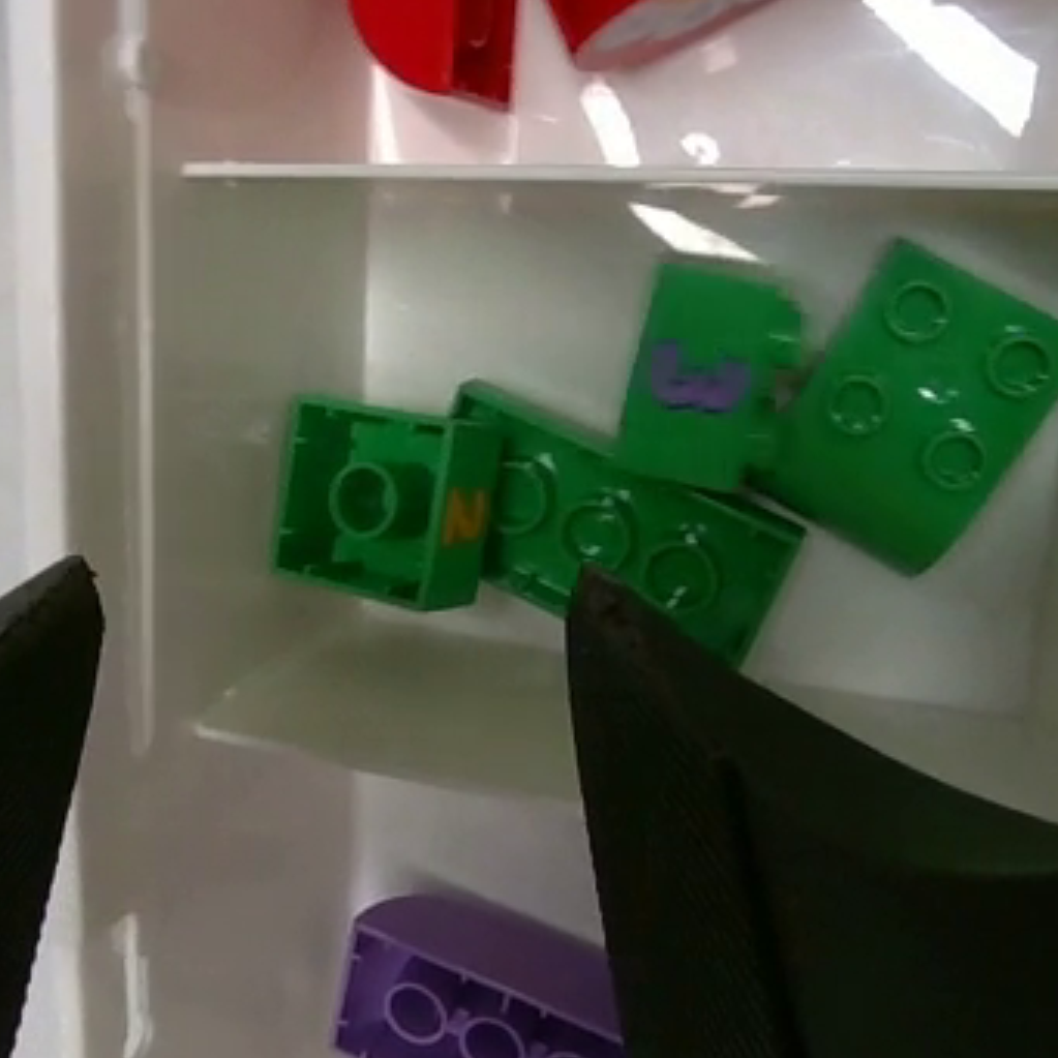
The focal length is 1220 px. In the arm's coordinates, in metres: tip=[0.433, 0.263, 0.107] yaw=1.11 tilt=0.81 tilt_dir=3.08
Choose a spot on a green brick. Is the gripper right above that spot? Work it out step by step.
Green brick: pixel (941, 376)
Where the gripper would land: (468, 510)
Error right in the picture ~ 0.070 m
Error up in the picture ~ 0.024 m
Picture right, in the arm's axes = (cos(yaw), sin(yaw)) = (cos(1.11), sin(1.11)) = (0.445, 0.896)
Picture up, in the arm's axes = (-sin(yaw), cos(yaw)) = (-0.896, 0.445)
Move = error right * picture right + error up * picture up = 0.070 * (0.445, 0.896) + 0.024 * (-0.896, 0.445) = (0.010, 0.073) m
New position = tip + move = (0.433, 0.263) + (0.010, 0.073) = (0.443, 0.336) m
Distance to move = sqrt(0.010**2 + 0.073**2) = 0.074 m
Lined up (within 0.02 m)? 0.074 >= 0.02, so no
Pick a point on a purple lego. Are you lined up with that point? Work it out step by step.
Purple lego: pixel (479, 1003)
Where the gripper would land: (468, 510)
Error right in the picture ~ -0.002 m
Error up in the picture ~ -0.100 m
Picture right, in the arm's axes = (cos(yaw), sin(yaw)) = (cos(1.11), sin(1.11)) = (0.445, 0.896)
Picture up, in the arm's axes = (-sin(yaw), cos(yaw)) = (-0.896, 0.445)
Move = error right * picture right + error up * picture up = -0.002 * (0.445, 0.896) + (-0.100) * (-0.896, 0.445) = (0.089, -0.046) m
New position = tip + move = (0.433, 0.263) + (0.089, -0.046) = (0.522, 0.217) m
Distance to move = sqrt(0.089**2 + (-0.046)**2) = 0.100 m
Lined up (within 0.02 m)? 0.100 >= 0.02, so no
